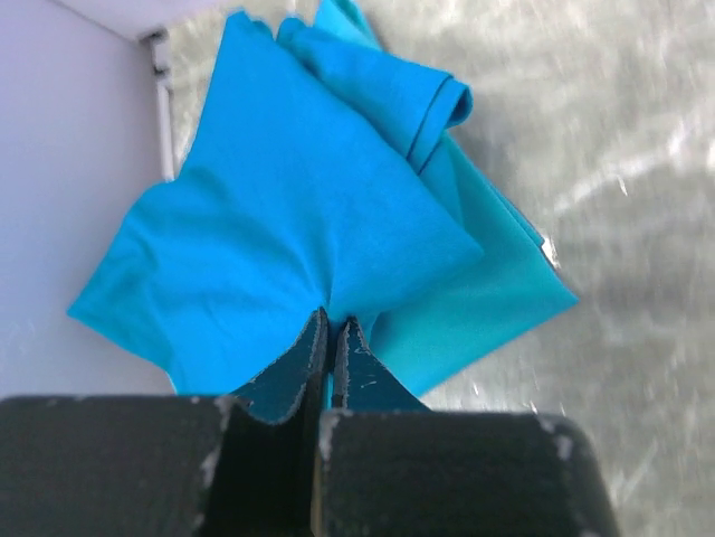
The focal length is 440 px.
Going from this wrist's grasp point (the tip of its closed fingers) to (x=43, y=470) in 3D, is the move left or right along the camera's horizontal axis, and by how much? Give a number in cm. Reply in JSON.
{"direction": "left", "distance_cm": 1.6}

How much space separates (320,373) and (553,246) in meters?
0.165

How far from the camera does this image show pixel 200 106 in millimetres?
315

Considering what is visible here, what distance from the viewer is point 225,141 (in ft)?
0.841

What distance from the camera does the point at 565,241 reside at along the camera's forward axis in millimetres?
214

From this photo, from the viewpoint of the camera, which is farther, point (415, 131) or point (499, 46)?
point (499, 46)

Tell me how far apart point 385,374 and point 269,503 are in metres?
0.043

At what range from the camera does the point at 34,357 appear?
0.931 ft

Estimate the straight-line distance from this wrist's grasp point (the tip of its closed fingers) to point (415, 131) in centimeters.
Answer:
9.0

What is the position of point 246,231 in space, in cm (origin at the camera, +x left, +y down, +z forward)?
(6.1, -2.2, 24.4)

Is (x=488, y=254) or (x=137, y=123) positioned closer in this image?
(x=488, y=254)

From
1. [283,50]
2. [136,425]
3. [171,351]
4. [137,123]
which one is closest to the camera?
[136,425]

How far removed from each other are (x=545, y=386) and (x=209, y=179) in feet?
0.736

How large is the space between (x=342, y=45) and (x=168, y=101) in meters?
0.208

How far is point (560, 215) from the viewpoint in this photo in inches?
8.44

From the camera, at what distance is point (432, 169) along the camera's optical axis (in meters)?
0.185

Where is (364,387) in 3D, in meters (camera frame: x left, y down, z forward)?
(-0.002, 0.022, 0.085)

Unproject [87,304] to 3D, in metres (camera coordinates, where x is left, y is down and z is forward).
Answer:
(0.186, 0.023, 0.301)

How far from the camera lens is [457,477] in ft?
0.099

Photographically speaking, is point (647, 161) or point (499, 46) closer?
point (647, 161)

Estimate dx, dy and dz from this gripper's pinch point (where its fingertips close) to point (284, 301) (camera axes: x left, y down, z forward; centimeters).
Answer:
(3.1, -0.2, 7.7)

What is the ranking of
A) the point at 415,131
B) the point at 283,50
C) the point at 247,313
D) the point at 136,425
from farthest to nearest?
the point at 247,313, the point at 283,50, the point at 415,131, the point at 136,425

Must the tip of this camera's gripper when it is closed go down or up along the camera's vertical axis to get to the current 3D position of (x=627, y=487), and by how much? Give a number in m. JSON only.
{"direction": "down", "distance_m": 0.085}

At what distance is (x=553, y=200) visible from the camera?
21.5 centimetres

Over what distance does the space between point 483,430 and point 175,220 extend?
0.927 feet

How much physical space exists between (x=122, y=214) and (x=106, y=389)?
0.446ft

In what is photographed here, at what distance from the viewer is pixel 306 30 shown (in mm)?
231
